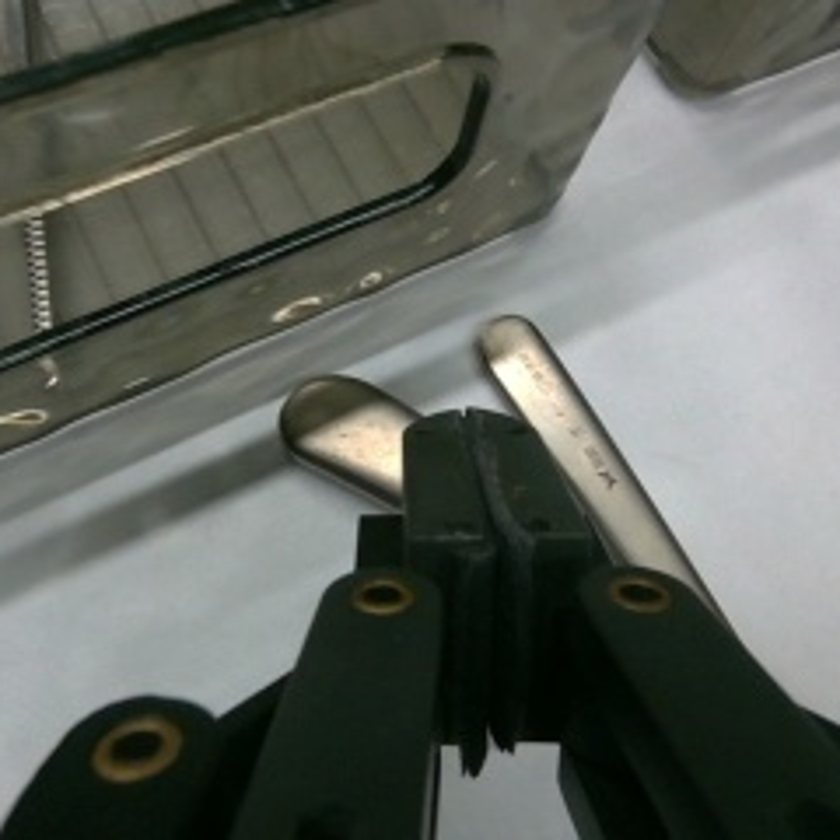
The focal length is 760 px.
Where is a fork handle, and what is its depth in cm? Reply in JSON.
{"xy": [337, 428], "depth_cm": 13.5}
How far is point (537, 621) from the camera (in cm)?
7.4
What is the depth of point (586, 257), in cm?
15.4
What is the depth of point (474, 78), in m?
0.096
